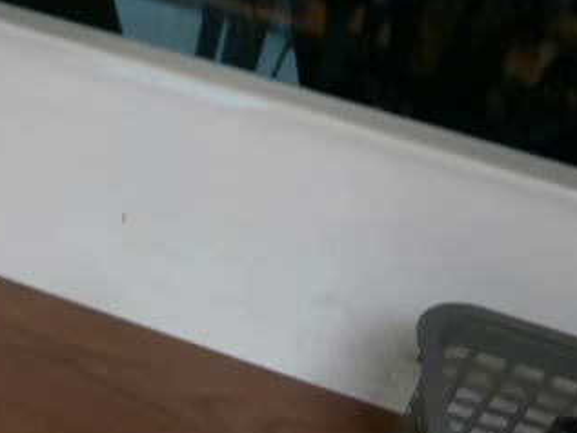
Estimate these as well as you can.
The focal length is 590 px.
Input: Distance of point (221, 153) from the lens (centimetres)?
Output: Roughly 68.4 cm.
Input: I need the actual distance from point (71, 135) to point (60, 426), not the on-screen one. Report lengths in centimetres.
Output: I get 35.0 cm.
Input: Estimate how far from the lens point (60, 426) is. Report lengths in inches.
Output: 25.5 in, roughly.
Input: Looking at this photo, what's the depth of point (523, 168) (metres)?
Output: Depth: 0.667 m.
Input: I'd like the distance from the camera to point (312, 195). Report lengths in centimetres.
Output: Looks like 69.6 cm.
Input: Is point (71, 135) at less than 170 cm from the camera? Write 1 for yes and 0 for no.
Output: 1
